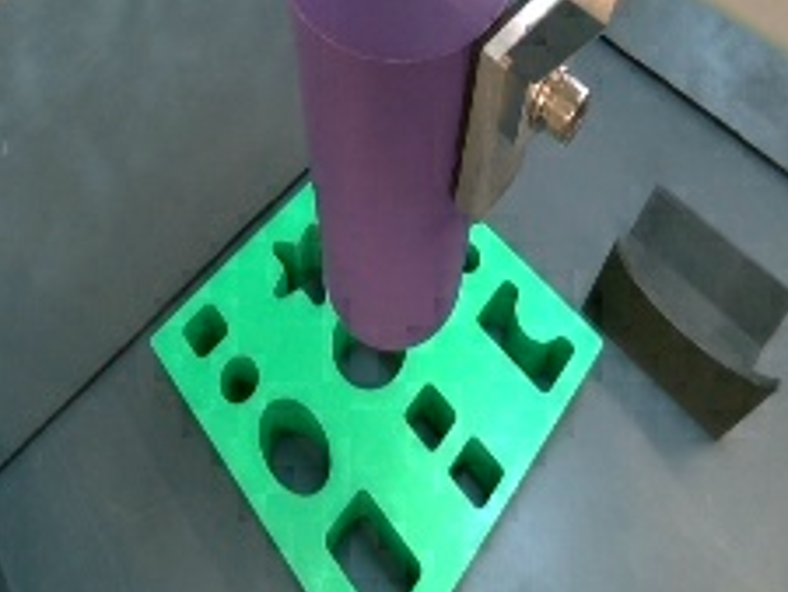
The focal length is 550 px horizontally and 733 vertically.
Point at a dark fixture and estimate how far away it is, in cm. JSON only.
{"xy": [691, 303], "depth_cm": 45.7}
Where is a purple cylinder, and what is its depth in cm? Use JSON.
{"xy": [386, 120], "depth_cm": 11.4}
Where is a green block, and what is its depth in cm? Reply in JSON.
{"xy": [243, 366], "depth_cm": 39.1}
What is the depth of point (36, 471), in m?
0.395
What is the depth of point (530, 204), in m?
0.508
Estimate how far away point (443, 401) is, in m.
0.376
